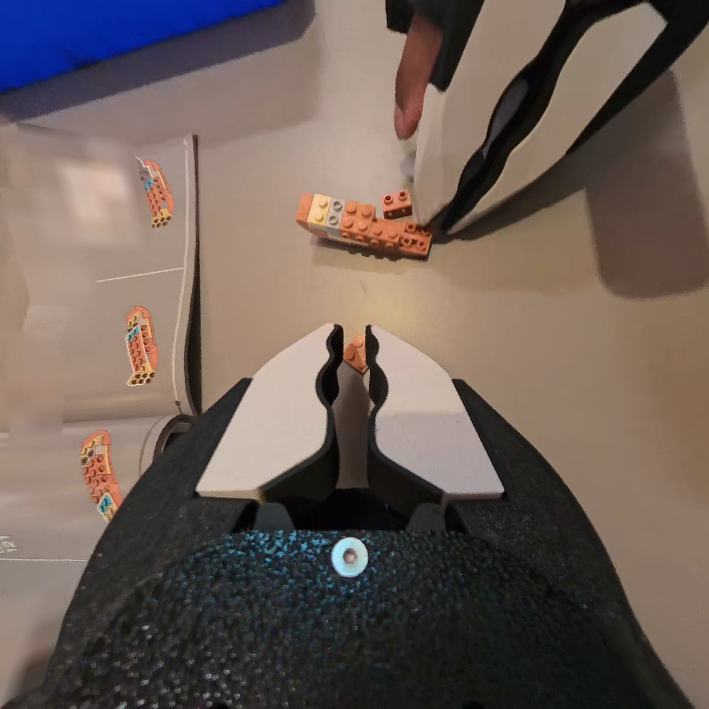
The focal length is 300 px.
For this photo, is the spot at pixel (x=264, y=363) or the desk located at (x=499, y=383) closer to the camera?
(A) the spot at pixel (x=264, y=363) (B) the desk located at (x=499, y=383)
-> B
Say the depth of the brick assembly located at (x=360, y=226).
(A) 39 cm (B) 15 cm (C) 24 cm
-> B
Does the spot at pixel (x=422, y=351) sit beyond the 6.5 cm mark from the camera?
(A) No (B) Yes
-> B
which is deeper the spot at pixel (x=652, y=293) or the spot at pixel (x=127, y=123)
(A) the spot at pixel (x=652, y=293) (B) the spot at pixel (x=127, y=123)
-> B
depth from camera for the spot at pixel (x=348, y=108)
(A) 18 cm (B) 37 cm (C) 9 cm (D) 76 cm
-> A
What distance separates the spot at pixel (x=304, y=64) from the camera?
(A) 10 cm (B) 19 cm
-> B
